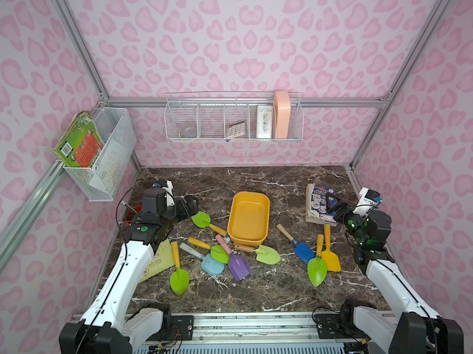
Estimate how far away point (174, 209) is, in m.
0.69
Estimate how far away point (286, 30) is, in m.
0.80
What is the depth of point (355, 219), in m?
0.71
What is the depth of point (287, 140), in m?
0.96
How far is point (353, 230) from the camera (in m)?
0.71
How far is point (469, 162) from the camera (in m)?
0.68
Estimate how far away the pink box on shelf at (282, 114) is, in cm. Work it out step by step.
Physical span ≈ 18.4 cm
Opposite edges: (282, 90), (282, 138)
Apparent span = 138 − 90 = 48 px
Focal length ≈ 230 px
Depth = focal length × physical span / apparent span = 230 × 18.4 / 48 = 88.2 cm
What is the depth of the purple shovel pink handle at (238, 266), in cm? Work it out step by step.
Physical span ≈ 9.5 cm
Opposite edges: (233, 254), (244, 277)
Apparent span = √((244 − 233)² + (277 − 254)²) = 25 px
Depth = focal length × physical span / apparent span = 230 × 9.5 / 25 = 87.4 cm
